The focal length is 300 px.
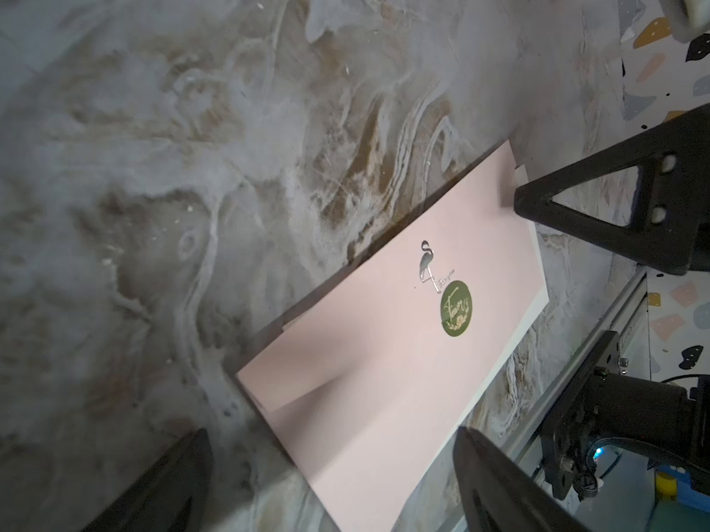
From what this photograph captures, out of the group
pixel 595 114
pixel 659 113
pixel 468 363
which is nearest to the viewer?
pixel 468 363

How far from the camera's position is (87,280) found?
7.4 centimetres

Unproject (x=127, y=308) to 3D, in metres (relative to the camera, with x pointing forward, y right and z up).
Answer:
(0.080, -0.065, -0.011)

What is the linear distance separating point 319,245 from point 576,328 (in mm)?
311

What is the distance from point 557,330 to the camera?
0.283 metres

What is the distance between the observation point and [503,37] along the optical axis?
0.222 meters

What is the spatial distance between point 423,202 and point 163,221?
123 mm

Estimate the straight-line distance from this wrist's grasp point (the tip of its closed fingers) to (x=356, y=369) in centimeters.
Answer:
4.1

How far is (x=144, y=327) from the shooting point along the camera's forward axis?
0.082m

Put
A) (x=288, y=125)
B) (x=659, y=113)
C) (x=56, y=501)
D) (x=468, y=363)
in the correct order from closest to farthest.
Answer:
1. (x=56, y=501)
2. (x=288, y=125)
3. (x=468, y=363)
4. (x=659, y=113)

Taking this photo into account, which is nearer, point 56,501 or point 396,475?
point 56,501

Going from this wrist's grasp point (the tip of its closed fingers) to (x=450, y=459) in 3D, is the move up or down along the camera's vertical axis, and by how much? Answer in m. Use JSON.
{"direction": "down", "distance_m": 0.053}

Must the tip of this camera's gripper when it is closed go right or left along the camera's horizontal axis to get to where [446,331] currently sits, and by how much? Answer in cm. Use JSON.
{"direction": "right", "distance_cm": 5.9}

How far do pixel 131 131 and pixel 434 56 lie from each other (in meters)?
0.157

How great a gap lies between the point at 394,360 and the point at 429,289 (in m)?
0.042

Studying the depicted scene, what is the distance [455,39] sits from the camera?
0.186 m

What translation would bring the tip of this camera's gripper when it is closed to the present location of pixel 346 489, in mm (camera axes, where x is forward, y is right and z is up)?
(35, 3, -38)

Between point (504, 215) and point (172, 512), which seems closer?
point (172, 512)

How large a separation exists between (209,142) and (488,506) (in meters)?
0.126

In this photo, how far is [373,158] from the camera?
142mm

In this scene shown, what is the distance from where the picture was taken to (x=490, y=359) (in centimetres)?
20.6

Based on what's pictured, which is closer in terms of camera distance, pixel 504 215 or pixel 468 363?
pixel 468 363

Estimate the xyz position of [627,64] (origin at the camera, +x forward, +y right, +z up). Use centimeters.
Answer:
(48.1, 39.5, 27.5)

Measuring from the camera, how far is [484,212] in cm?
20.1

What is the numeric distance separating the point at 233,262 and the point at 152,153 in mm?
38

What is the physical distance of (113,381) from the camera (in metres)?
0.077

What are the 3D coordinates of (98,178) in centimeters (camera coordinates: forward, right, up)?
(7.7, -7.0, 2.2)
